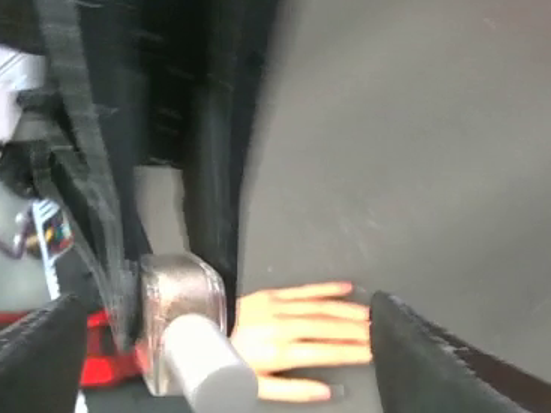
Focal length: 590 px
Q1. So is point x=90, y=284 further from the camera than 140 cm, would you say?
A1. no

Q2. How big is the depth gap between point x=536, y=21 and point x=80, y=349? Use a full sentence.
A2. In this image, point x=536, y=21 is behind point x=80, y=349 by roughly 36.8 cm.

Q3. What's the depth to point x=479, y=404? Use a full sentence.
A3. Seen from the camera, point x=479, y=404 lies at a depth of 8.4 cm.

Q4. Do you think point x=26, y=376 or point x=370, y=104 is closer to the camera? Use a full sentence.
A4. Comparing how far point x=26, y=376 and point x=370, y=104 are from the camera, the nearer is point x=26, y=376.

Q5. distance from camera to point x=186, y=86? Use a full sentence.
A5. Looking through the camera, point x=186, y=86 is about 19.6 cm away.

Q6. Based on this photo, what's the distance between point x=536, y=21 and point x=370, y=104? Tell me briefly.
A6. Straight-line distance, point x=536, y=21 to point x=370, y=104: 15.1 cm.

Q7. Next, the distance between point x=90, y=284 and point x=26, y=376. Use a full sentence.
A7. The actual distance between point x=90, y=284 and point x=26, y=376 is close to 51.9 cm.

